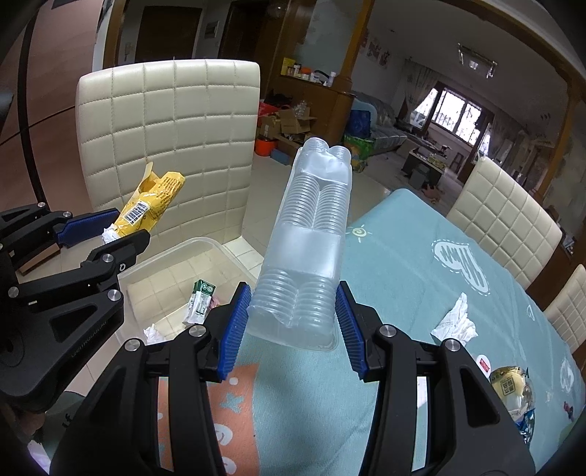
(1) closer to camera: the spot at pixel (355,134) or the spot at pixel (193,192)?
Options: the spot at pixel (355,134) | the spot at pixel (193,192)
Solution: the spot at pixel (193,192)
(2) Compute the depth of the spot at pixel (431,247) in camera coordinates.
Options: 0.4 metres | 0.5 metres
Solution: 0.4 metres
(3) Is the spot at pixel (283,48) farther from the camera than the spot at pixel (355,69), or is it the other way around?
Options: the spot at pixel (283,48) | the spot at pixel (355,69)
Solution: the spot at pixel (355,69)
